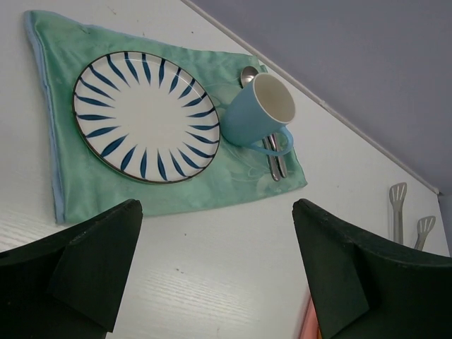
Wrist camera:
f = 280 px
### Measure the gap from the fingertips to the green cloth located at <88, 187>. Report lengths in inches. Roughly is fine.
around 8 in

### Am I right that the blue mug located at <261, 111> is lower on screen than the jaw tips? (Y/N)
N

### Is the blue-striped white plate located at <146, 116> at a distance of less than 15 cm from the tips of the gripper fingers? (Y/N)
N

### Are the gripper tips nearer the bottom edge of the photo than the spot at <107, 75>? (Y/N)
Y

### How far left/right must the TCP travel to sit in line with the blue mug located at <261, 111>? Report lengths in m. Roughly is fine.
right: 0.05 m

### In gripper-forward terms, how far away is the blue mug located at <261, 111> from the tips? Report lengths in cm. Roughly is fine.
around 21 cm

